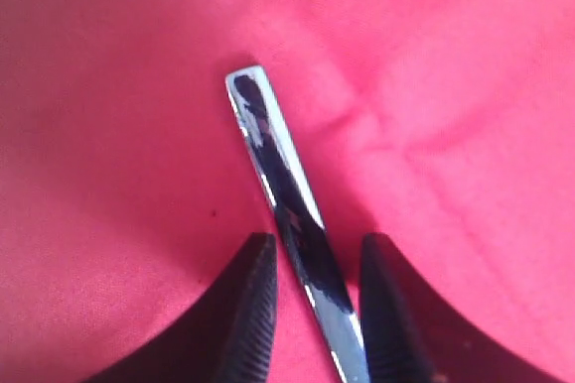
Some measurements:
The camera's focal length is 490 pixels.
Input: does the gripper's pointing line pass within 2cm of the red cloth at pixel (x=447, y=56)
Format: JSON
Output: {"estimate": false}
Input: Quick check: fingertips to the red cloth, along the approach axis, how far (centimeters)? Format: JSON
Output: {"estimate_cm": 1.4}
